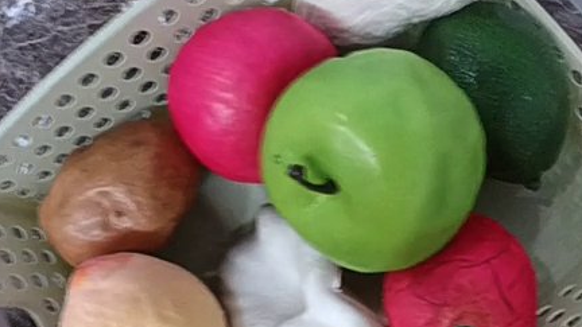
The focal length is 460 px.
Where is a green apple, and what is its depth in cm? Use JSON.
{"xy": [372, 154], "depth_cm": 12.8}
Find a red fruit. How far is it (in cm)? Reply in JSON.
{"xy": [462, 308], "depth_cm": 14.9}
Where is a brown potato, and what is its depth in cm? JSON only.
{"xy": [120, 195], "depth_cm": 18.4}
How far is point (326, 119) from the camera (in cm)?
13.4
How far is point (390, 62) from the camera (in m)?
0.139
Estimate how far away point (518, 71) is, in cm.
16.9
